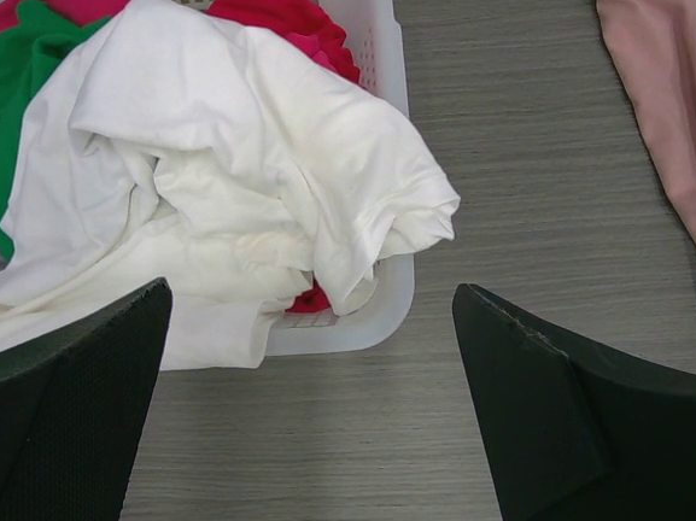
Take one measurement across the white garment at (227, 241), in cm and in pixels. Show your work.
Physical size ≈ 22.2 cm
Opposite edges: (20, 144), (362, 304)
Size in the image = √((362 − 20)² + (304 − 144)²) = 378 px
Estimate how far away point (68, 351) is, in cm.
9.1
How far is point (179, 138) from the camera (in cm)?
23.4
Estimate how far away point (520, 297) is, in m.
0.35
